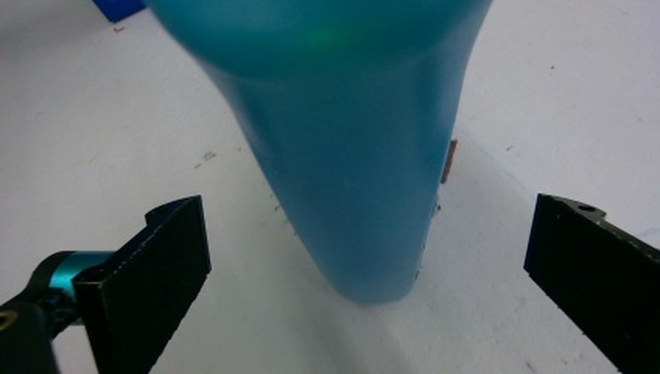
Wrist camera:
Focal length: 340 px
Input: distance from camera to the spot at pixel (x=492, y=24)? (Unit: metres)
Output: 0.244
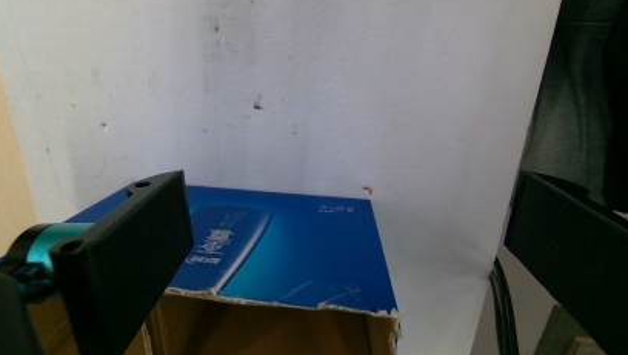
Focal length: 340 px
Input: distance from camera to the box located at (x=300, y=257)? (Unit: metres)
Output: 0.234
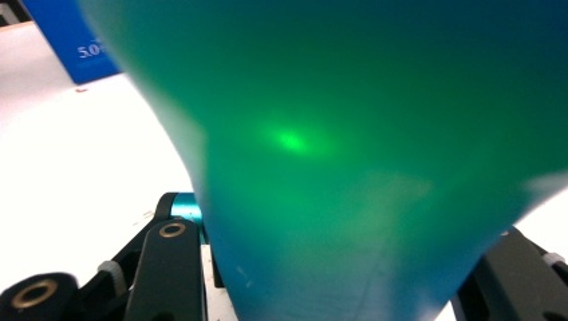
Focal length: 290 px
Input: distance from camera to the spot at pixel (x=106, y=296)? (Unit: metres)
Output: 0.069
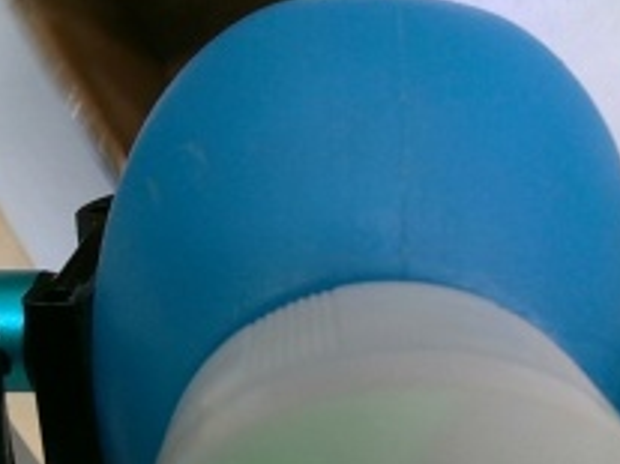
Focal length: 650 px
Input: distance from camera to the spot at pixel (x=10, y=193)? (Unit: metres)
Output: 0.354
